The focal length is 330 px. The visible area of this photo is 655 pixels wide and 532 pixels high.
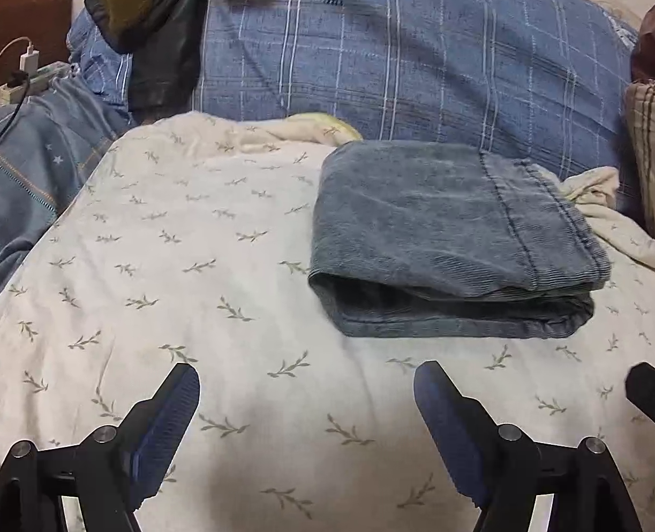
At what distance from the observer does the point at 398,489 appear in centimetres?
14.0

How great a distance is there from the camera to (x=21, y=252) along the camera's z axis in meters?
0.24

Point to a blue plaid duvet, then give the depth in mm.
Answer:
[409, 46], 401 mm

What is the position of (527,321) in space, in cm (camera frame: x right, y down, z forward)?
(15.1, 4.0, 21.4)

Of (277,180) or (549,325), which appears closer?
(549,325)

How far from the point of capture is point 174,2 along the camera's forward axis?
0.36 metres

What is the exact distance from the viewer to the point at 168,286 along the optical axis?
0.22 m

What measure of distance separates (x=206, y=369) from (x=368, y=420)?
0.319ft

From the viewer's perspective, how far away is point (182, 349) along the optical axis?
18.5cm

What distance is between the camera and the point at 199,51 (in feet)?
1.36

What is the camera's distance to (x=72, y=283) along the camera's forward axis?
0.21m

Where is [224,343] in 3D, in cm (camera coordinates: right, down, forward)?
(-6.3, 4.7, 19.3)

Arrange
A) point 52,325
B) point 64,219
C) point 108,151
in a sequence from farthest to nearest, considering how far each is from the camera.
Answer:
point 108,151 → point 64,219 → point 52,325

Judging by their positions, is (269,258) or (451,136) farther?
(451,136)

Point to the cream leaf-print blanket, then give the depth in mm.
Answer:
(195, 287), 223 mm

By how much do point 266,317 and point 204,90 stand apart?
0.41 metres

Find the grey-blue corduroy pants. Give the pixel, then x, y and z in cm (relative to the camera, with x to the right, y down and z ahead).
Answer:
(452, 233), at (8.5, -2.2, 21.4)

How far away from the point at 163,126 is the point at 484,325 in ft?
1.56

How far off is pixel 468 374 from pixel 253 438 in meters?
0.14

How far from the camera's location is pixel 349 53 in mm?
418
